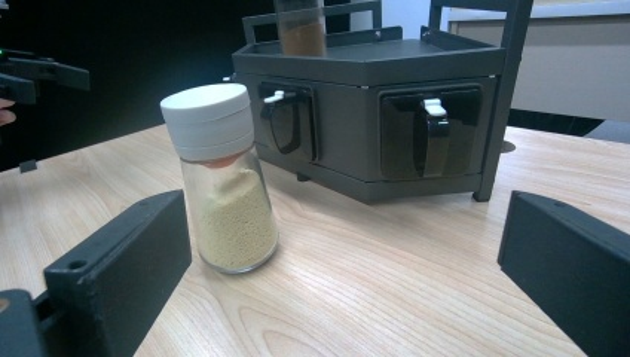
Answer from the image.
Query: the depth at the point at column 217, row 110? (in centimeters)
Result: 20.4 cm.
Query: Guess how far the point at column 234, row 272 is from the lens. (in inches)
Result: 10.4 in.
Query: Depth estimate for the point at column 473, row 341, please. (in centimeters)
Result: 20.0 cm.
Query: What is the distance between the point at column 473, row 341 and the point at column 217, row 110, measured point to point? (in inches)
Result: 8.5 in.
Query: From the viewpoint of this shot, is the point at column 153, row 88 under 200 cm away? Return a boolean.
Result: True
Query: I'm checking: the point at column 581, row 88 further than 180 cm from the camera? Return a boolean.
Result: False
